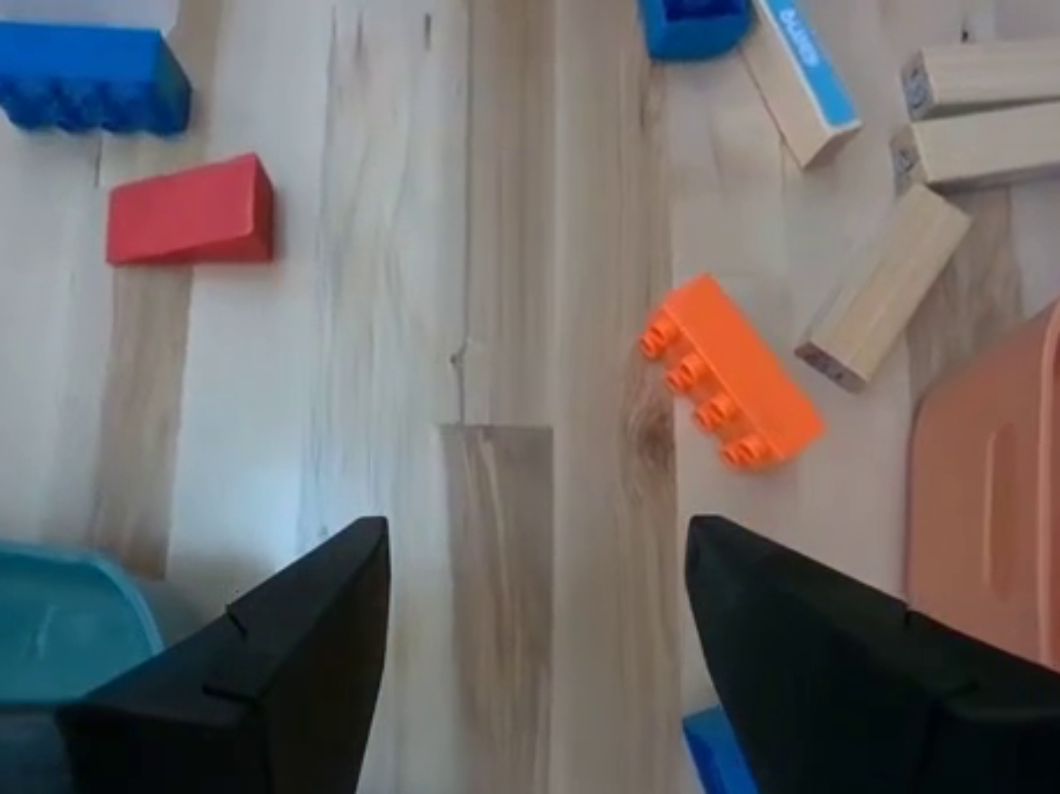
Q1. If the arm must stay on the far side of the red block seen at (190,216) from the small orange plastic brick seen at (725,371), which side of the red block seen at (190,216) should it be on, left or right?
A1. Left

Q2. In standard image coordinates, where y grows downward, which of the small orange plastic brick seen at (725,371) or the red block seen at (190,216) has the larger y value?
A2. The small orange plastic brick

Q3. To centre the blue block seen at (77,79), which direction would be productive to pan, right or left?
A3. Left

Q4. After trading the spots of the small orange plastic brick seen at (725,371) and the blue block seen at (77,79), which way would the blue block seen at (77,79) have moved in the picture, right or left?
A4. Right

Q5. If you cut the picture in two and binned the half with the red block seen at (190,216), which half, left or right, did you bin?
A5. Left

